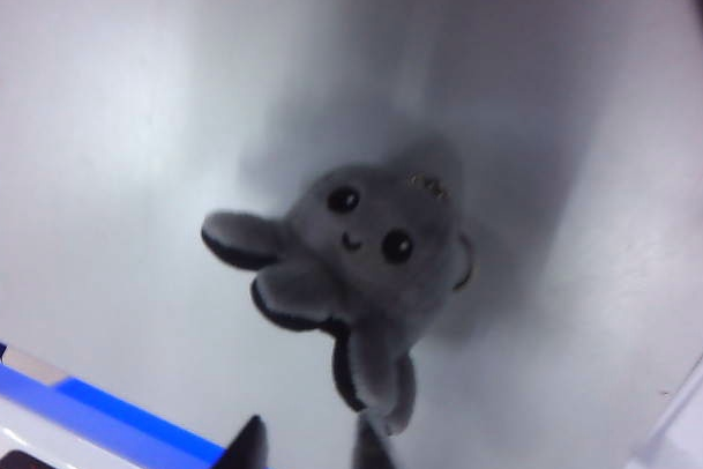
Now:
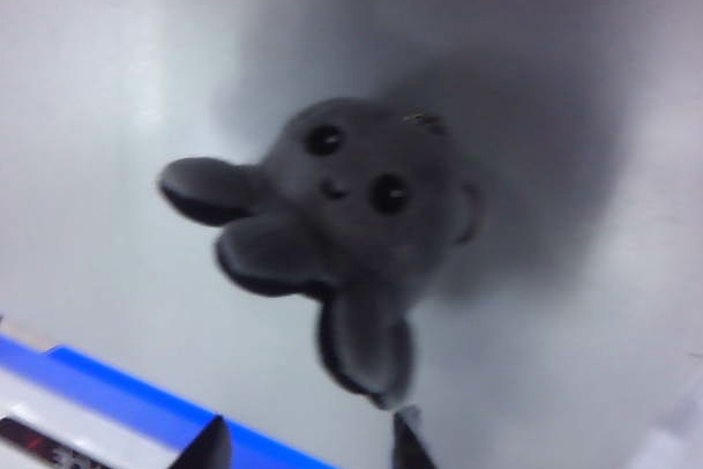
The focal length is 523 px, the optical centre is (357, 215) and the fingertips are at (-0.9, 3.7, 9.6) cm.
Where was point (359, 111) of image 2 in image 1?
[373, 176]
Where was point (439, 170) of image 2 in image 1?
[440, 227]
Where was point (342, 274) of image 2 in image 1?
[356, 313]
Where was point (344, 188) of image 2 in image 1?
[360, 241]
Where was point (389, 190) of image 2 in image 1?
[398, 243]
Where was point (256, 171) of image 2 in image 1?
[283, 225]
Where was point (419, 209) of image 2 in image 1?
[423, 260]
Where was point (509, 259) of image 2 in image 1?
[499, 304]
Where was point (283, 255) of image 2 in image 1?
[308, 297]
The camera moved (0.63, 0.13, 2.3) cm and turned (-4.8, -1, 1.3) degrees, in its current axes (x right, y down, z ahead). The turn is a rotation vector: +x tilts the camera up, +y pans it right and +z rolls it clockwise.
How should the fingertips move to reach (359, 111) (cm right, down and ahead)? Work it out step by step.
Match in image 1: (373, 176)
Lens distortion: small
With the camera's turn undone = (373, 176) rotated by (4.8, 1, -1.3) degrees = (381, 131)
Disparity in x = 381 - 359 = 22 px
Pixels from centre = 381 - 357 = 24 px
Depth = (focal length * move right - pixels from centre * move ahead) / disparity = (523 * 0.63 - 24 * 2.3) / 22 = (329.49 - 55.2) / 22 = 274.29 / 22 = 12.5 cm
Right of the camera = (x - centre x) * depth / focal length = (359 - 357) * 12.5 / 523 = 0.0 cm
Down from the camera = (y - centre y) * depth / focal length = (111 - 215) * 12.5 / 523 = -2.5 cm
From the fingertips = (right, down, depth) - fingertips = (0.0, -2.5, 12.5) - (-0.9, 3.7, 9.6) = (0.9, -6.2, 2.9) cm
Between the fingers? no
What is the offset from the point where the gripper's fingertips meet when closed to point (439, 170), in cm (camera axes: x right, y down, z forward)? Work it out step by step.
Match in image 1: (440, 227)
Lens distortion: small
With the camera's turn undone = (440, 227) rotated by (4.8, 1, -1.3) degrees = (449, 181)
Disparity in y = 181 - 170 = 11 px
Pixels from centre = 181 - 215 = -34 px
Depth = (focal length * move down - pixels from centre * move ahead) / disparity = (523 * 0.13 - (-34) * 2.3) / 11 = (67.99 - (-78.2)) / 11 = 146.19 / 11 = 13.3 cm
Right of the camera = (x - centre x) * depth / focal length = (439 - 357) * 13.3 / 523 = 2.1 cm
Down from the camera = (y - centre y) * depth / focal length = (170 - 215) * 13.3 / 523 = -1.1 cm
From the fingertips = (right, down, depth) - fingertips = (2.1, -1.1, 13.3) - (-0.9, 3.7, 9.6) = (3.0, -4.8, 3.7) cm
Between the fingers? no
